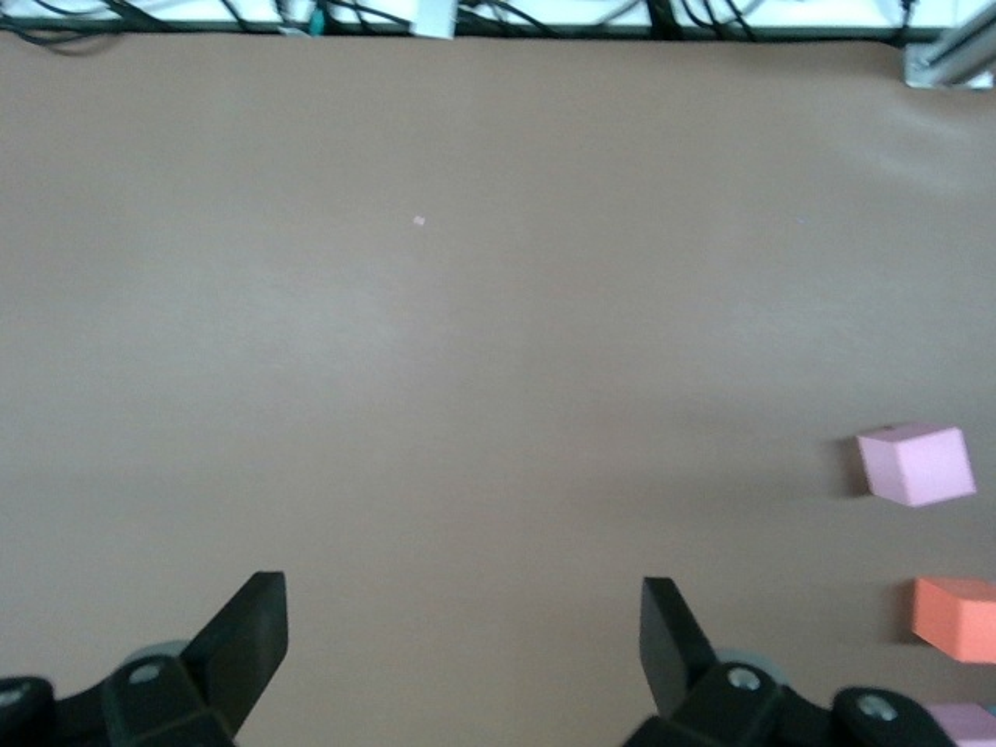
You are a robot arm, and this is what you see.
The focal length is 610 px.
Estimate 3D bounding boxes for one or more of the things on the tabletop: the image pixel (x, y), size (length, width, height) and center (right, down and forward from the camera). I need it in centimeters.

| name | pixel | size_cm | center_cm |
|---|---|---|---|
| pink cube | [911, 464] | [7.1, 6.9, 6.1] | [39.7, 8.3, 57.4] |

